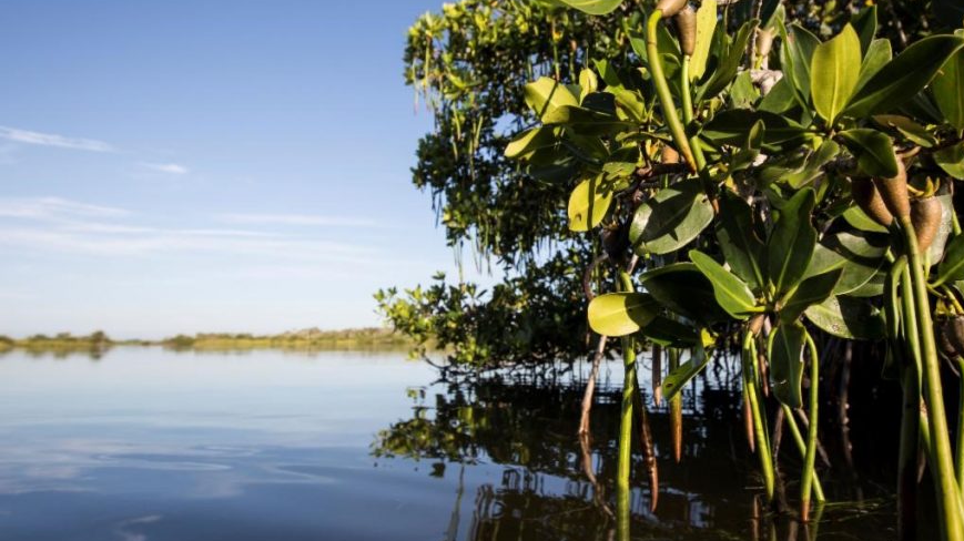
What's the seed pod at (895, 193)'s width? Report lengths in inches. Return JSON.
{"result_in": 0.6}
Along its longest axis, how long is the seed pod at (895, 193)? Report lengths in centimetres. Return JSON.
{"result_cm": 3.1}
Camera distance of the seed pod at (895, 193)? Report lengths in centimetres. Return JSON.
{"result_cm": 39.3}
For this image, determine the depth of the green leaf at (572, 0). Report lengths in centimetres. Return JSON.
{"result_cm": 44.8}
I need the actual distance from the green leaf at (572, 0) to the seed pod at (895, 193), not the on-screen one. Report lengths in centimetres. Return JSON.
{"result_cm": 20.9}
